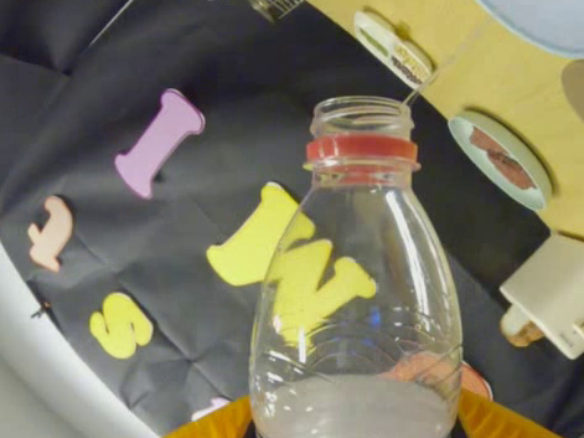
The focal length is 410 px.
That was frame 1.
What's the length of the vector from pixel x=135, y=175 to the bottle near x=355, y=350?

40.8 in

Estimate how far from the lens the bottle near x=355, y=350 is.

3.6 in

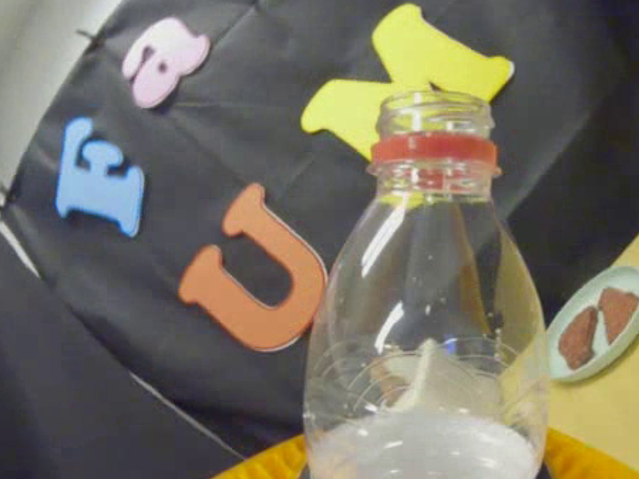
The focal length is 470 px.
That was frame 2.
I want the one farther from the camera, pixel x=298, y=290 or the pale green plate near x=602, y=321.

Pixel x=298, y=290

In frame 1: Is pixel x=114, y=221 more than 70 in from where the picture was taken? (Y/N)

N

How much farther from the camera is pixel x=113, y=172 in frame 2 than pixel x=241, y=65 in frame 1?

8.9 in

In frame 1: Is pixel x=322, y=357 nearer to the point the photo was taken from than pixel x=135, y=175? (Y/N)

Y

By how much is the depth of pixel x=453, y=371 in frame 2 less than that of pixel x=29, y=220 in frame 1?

44.6 in

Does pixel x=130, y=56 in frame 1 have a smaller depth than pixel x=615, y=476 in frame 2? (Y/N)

N

